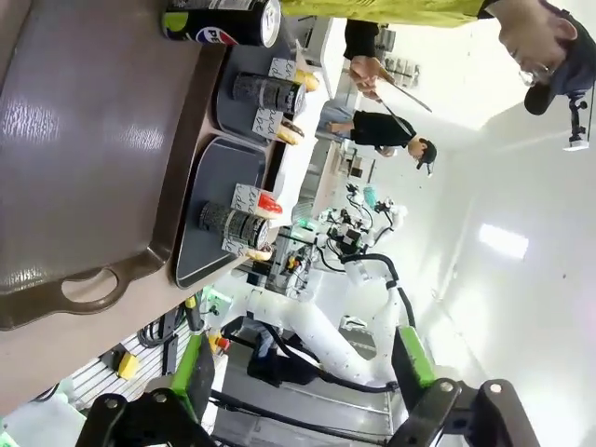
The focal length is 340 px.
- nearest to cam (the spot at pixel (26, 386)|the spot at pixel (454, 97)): spot at pixel (26, 386)
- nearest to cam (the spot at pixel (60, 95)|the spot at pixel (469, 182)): spot at pixel (60, 95)
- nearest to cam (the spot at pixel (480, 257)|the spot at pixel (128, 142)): spot at pixel (128, 142)
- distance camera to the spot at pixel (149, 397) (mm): 94
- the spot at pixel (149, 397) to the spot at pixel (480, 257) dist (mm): 3561
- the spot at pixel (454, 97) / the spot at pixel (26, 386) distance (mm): 5461
